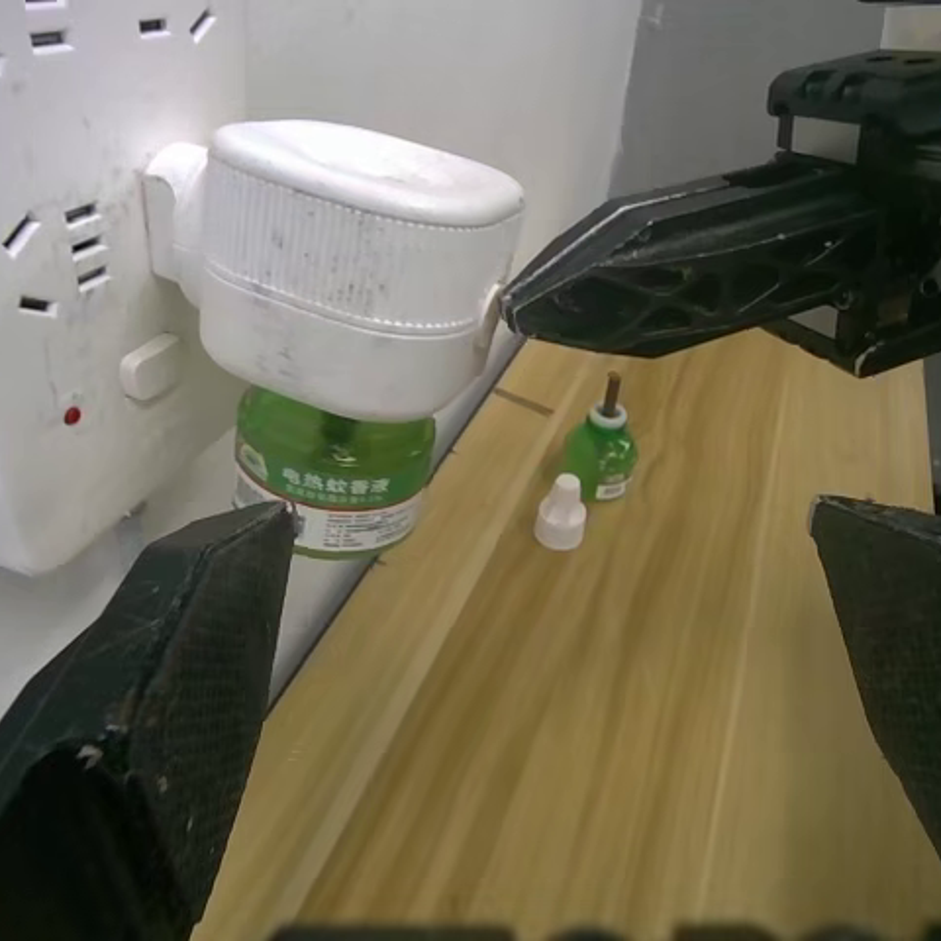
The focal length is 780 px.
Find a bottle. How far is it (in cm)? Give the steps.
Pixel: (353, 479)
Endpoints: (238, 464), (420, 496)
Size in pixels = sqrt((420 - 238)**2 + (496 - 464)**2) = 185 px
Real size ~ 3.6 cm
Distance from the camera = focal length * real size / size in pixels = 780 * 3.6 / 185 = 15.2 cm
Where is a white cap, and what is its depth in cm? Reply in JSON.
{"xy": [563, 514], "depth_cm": 37.9}
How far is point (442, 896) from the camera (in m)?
0.26
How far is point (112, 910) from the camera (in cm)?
6.2
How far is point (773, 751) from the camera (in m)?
0.32
